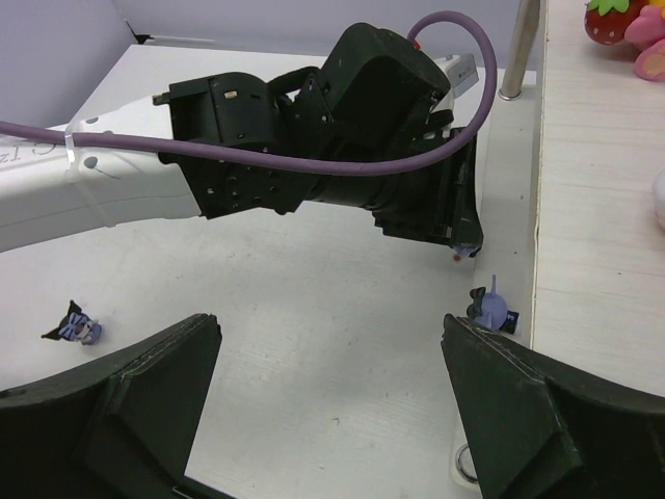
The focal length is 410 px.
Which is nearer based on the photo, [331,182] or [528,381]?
[528,381]

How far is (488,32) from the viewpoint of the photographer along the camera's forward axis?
657 millimetres

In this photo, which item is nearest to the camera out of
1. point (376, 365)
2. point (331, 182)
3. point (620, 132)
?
point (620, 132)

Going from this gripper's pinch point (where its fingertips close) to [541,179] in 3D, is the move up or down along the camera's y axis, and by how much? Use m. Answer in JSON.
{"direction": "up", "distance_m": 0.043}

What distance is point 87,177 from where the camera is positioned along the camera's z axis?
223 mm

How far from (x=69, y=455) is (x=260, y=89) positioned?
222 millimetres

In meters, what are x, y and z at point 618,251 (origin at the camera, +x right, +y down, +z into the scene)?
(0.089, 0.001, 0.124)

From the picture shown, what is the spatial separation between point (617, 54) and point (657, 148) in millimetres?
51

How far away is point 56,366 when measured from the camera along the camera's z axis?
531mm

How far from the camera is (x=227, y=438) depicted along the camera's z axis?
1.481 ft

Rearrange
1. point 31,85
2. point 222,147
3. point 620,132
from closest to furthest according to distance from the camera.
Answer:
point 620,132
point 222,147
point 31,85

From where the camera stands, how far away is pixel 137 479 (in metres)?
0.088

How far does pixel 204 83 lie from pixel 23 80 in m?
0.727

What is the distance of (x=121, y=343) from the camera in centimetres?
53.2

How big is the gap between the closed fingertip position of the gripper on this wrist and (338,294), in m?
0.368

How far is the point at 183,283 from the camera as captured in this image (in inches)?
22.10

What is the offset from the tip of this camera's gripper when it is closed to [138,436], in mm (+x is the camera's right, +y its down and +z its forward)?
(-39, 22, -61)

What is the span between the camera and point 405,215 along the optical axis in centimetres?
34.9

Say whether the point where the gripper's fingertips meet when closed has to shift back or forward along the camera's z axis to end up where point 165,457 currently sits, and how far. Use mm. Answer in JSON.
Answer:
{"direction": "back", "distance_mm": 47}

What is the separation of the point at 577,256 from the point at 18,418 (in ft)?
0.462

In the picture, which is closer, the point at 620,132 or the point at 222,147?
the point at 620,132

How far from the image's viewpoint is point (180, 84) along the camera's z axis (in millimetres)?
244

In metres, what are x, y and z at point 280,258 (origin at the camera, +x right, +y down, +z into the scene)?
(-0.068, 0.014, 0.556)

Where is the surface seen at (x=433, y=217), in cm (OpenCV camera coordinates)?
(8.4, -2.5, 33.2)

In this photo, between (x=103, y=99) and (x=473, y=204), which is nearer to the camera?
(x=473, y=204)

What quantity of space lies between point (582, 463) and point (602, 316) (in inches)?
2.60

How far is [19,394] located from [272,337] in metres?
0.439
